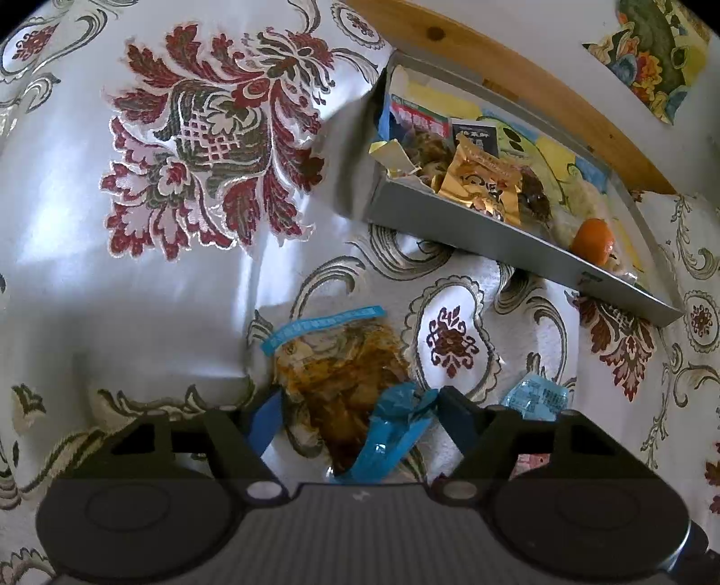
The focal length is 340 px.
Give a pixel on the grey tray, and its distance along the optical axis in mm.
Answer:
(508, 236), 189 mm

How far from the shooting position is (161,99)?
0.121 meters

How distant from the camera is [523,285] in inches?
8.65

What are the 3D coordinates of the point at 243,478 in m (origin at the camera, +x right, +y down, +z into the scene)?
(-0.026, 0.036, 0.064)

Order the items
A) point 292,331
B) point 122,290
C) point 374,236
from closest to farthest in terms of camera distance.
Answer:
point 122,290
point 292,331
point 374,236

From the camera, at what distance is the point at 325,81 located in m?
0.184

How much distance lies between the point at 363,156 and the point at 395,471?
0.197 metres

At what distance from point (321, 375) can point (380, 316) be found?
4.5cm

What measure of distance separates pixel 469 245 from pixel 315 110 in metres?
0.130

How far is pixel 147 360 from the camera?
110mm

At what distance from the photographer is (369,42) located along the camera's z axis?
22.3cm

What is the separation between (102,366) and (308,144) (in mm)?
161

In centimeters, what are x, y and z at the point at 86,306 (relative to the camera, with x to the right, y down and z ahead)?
(-10.5, -0.2, 9.4)

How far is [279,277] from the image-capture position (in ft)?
0.551

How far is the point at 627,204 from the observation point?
329 millimetres

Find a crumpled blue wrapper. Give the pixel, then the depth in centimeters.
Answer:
[392, 432], 14.1 centimeters

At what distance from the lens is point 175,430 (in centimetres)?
8.0

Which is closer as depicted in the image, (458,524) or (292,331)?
(458,524)

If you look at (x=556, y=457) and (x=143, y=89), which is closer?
(x=556, y=457)
